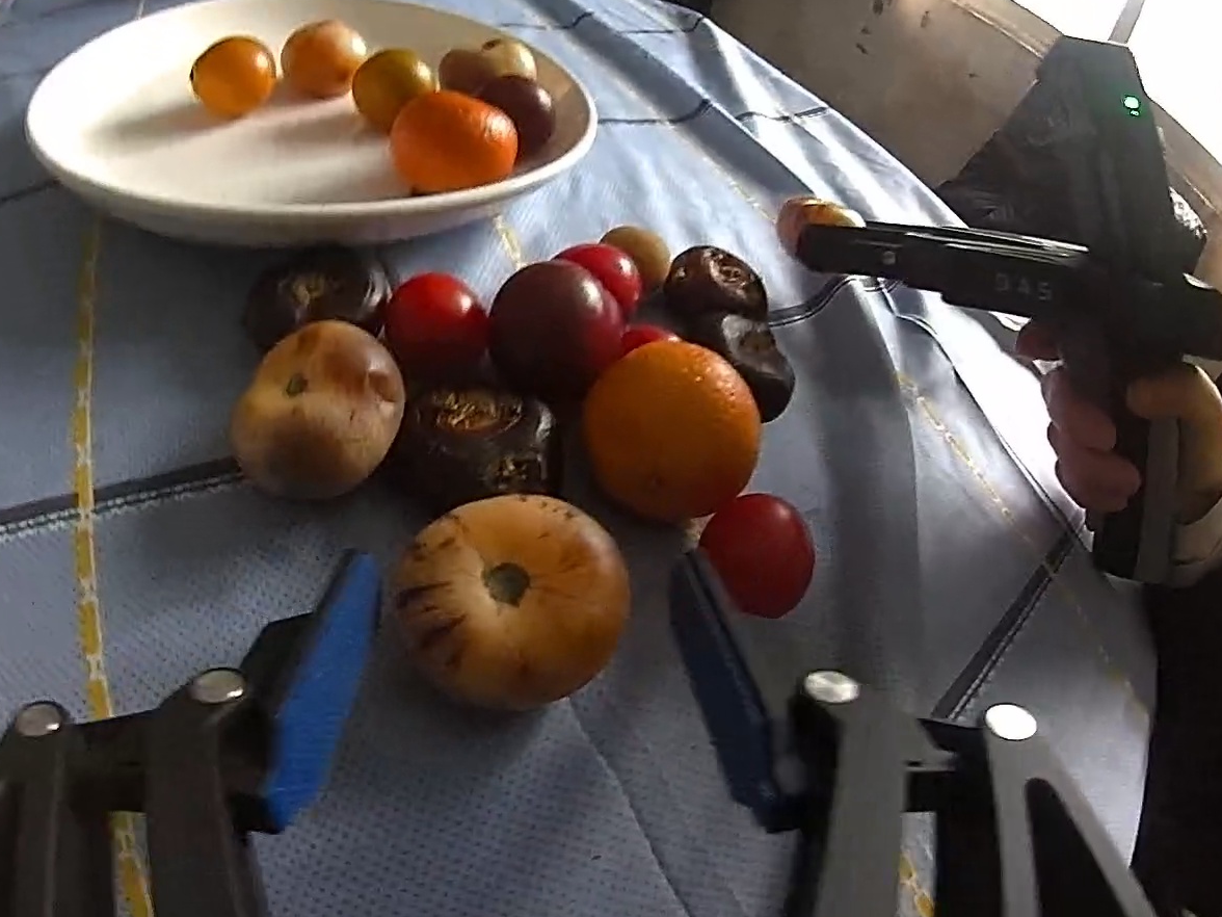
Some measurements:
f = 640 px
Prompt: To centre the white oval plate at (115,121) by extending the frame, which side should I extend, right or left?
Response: left

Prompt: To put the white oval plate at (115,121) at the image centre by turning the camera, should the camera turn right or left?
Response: left

